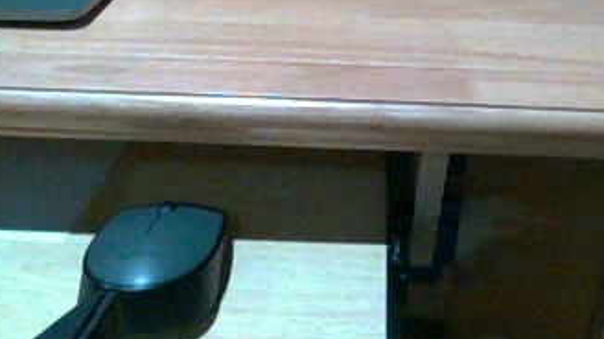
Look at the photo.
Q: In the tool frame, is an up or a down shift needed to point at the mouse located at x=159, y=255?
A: In gripper coordinates, pointing straight at the mouse located at x=159, y=255 requires the gripper to move down.
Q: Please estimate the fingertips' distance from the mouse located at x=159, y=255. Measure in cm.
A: Right now, the mouse located at x=159, y=255 is 20.4cm from the gripper tips.
